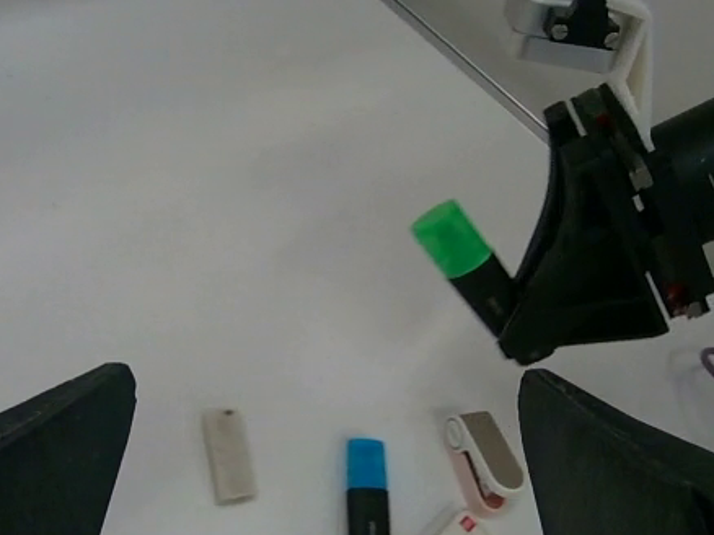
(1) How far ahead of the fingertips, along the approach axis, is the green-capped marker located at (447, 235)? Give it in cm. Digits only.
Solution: 13.2
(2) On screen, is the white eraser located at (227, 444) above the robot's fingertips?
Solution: no
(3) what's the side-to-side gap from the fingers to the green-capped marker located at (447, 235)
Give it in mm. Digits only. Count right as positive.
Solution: +52
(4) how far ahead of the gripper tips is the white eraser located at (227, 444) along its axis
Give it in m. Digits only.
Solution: 0.092
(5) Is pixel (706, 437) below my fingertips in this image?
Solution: yes
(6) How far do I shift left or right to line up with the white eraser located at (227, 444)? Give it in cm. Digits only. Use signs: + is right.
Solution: -6.4
